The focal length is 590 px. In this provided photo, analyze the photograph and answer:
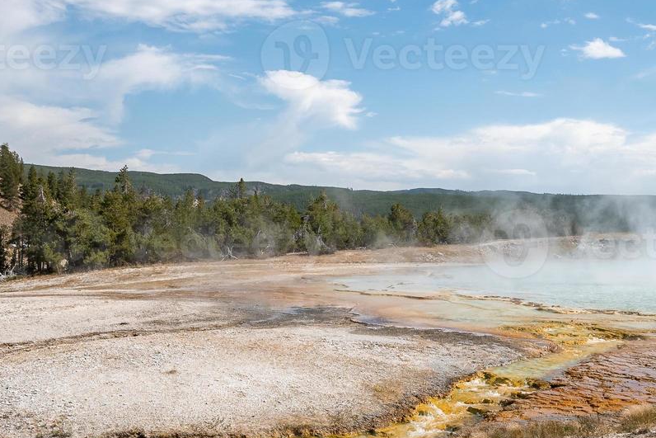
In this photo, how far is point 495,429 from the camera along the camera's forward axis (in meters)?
20.1

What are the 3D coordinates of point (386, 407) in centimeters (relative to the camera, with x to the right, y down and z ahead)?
(235, 760, 2301)

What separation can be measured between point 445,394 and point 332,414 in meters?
5.72

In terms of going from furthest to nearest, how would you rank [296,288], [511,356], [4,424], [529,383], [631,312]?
1. [296,288]
2. [631,312]
3. [511,356]
4. [529,383]
5. [4,424]

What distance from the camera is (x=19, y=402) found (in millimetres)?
22306

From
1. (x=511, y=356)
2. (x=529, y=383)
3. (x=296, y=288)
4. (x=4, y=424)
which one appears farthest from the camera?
(x=296, y=288)

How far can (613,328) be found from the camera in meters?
39.8

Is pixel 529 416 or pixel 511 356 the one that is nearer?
pixel 529 416

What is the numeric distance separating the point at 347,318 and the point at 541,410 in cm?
2137

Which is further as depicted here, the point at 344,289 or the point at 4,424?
the point at 344,289

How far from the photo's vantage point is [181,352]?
2945 cm

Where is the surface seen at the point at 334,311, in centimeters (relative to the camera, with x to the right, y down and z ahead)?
(55, 758, 4693)

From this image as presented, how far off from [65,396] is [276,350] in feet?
34.5

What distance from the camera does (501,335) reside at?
37.1 meters

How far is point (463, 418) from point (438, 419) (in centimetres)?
96

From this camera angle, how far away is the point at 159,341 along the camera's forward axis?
3214 centimetres

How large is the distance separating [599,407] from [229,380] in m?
15.3

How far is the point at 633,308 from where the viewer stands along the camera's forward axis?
5093 centimetres

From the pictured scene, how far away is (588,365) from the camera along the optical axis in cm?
2952

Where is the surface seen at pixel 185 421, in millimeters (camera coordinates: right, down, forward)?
(-5162, 7438, 21191)

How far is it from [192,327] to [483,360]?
18452 mm

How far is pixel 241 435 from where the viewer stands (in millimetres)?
20269

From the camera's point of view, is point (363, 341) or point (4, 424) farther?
point (363, 341)
